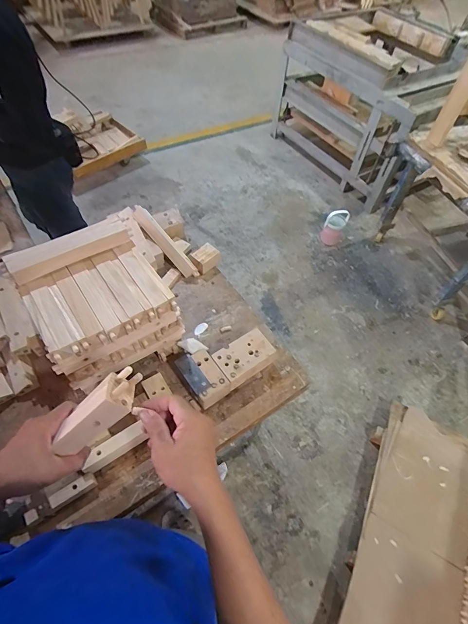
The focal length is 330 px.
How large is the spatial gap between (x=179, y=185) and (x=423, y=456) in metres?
2.253

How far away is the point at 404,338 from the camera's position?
1839 millimetres

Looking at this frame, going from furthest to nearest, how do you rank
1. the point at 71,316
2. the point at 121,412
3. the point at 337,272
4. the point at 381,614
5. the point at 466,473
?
1. the point at 337,272
2. the point at 466,473
3. the point at 381,614
4. the point at 71,316
5. the point at 121,412

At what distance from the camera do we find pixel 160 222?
0.985 meters

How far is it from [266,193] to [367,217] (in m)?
0.770

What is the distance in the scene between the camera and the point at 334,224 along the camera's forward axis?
212.8cm

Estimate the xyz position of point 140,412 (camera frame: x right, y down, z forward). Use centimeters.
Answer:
(-12.3, 13.3, 43.8)

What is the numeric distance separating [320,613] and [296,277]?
155.2 centimetres

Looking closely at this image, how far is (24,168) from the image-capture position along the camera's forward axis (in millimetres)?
1112

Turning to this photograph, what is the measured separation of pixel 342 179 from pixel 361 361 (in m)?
1.450

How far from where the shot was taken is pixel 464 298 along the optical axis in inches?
80.29

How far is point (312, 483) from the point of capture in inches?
55.48

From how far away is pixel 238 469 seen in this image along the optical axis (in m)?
1.428

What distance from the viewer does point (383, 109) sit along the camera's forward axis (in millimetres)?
2113

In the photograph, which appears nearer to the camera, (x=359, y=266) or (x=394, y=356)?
(x=394, y=356)

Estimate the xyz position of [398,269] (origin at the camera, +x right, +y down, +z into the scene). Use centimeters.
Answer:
(105.5, -27.0, 213.2)

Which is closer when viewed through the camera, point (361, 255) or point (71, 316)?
point (71, 316)

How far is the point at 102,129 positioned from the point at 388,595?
117.50 inches

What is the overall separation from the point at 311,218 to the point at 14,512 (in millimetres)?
2257

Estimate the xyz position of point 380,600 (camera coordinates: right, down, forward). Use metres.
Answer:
(0.484, 0.957, 1.099)

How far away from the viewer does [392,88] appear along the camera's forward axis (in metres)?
2.045

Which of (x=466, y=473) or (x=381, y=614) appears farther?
(x=466, y=473)

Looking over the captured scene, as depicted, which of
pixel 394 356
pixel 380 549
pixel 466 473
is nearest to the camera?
pixel 380 549
